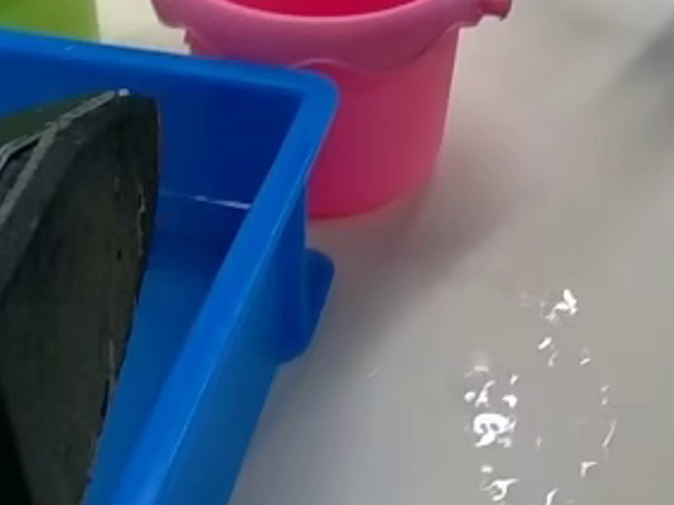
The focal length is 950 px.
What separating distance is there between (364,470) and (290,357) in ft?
0.146

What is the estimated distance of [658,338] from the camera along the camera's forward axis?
311 mm

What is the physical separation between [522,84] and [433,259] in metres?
0.114

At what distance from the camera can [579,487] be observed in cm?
27.2

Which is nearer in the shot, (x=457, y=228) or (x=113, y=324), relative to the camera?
(x=113, y=324)

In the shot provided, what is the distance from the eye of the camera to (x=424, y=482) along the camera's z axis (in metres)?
0.275

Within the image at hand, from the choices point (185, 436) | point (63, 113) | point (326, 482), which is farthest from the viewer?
point (326, 482)

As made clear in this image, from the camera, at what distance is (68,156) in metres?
0.074

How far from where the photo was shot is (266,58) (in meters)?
0.289

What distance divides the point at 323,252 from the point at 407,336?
0.048 m

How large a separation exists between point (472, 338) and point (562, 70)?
0.520ft

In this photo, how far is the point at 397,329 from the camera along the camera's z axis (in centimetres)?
31.7

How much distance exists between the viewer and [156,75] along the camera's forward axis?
28.9cm

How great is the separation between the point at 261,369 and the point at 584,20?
25.2 centimetres

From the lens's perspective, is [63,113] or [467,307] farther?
[467,307]

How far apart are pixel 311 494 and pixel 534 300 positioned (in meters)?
0.104

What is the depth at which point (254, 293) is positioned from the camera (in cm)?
22.7

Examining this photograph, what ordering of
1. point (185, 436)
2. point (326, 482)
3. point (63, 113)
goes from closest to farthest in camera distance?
point (63, 113), point (185, 436), point (326, 482)

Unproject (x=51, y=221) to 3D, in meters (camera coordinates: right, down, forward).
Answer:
(-0.021, -0.002, 0.070)

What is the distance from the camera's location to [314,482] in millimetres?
276

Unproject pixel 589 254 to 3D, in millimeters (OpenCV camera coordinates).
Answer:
(92, 1, 339)

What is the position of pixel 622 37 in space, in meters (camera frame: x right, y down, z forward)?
(0.133, -0.100, 0.422)

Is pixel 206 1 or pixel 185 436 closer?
pixel 185 436
